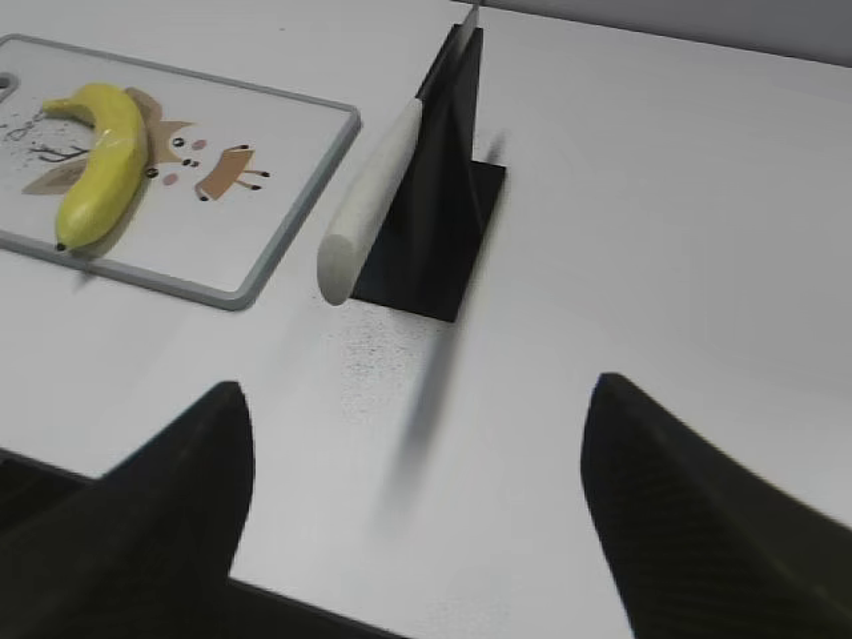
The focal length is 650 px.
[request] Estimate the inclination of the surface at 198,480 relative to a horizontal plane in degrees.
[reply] 88°
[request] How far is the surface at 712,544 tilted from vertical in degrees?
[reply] 6°
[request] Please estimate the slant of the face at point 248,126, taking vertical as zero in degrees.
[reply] 90°
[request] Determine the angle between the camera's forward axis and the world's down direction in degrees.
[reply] 35°
